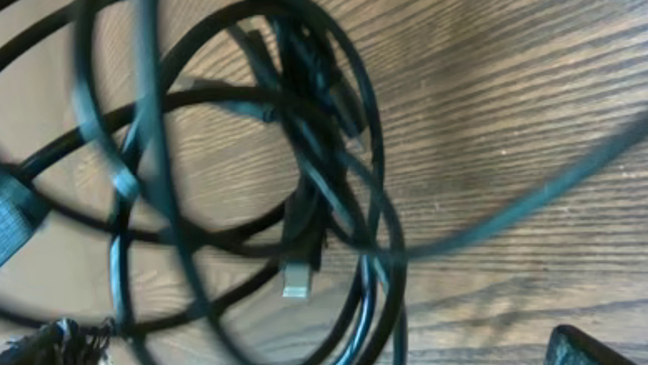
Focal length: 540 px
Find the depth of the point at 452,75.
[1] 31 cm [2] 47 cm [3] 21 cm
3

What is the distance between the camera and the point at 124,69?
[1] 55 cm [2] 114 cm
1

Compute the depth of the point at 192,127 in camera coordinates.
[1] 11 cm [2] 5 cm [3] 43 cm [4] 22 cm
3

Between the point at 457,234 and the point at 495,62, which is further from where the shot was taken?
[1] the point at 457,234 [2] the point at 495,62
1

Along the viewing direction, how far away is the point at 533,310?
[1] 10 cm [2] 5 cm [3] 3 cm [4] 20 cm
4

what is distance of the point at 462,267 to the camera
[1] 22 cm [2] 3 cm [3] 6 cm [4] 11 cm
1

